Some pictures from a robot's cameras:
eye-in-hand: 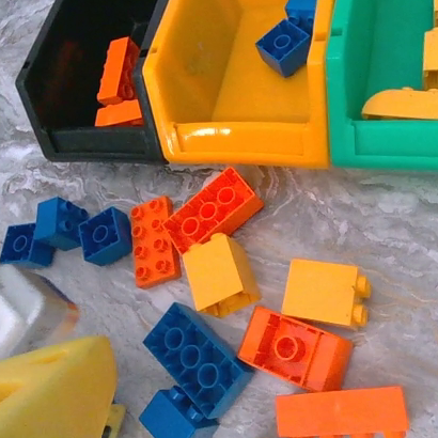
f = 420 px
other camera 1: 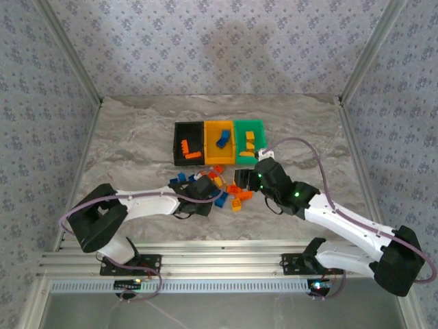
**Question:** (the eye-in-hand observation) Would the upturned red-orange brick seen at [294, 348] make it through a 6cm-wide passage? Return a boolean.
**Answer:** True

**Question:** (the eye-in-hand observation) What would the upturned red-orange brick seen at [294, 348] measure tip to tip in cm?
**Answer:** The longest visible dimension of the upturned red-orange brick seen at [294, 348] is 6.0cm.

